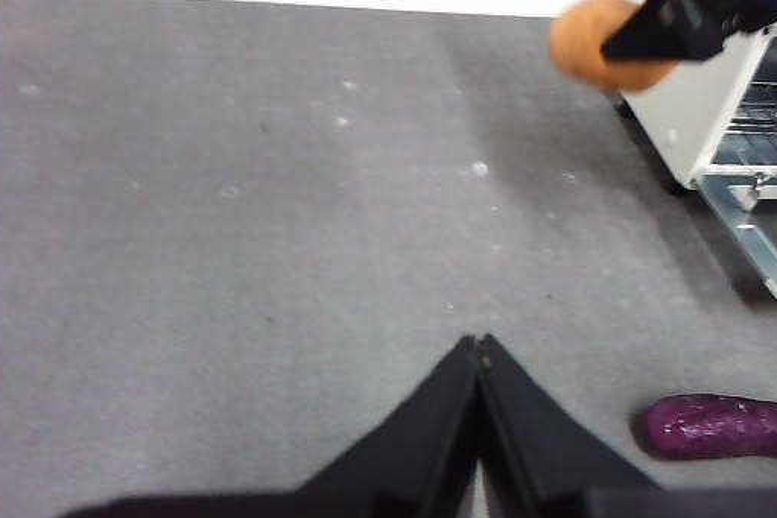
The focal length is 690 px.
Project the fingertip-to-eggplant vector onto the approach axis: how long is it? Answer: roughly 273 mm
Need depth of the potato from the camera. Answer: roughly 483 mm
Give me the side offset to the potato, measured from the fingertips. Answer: 87 mm right
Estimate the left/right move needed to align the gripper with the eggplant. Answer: 171 mm right
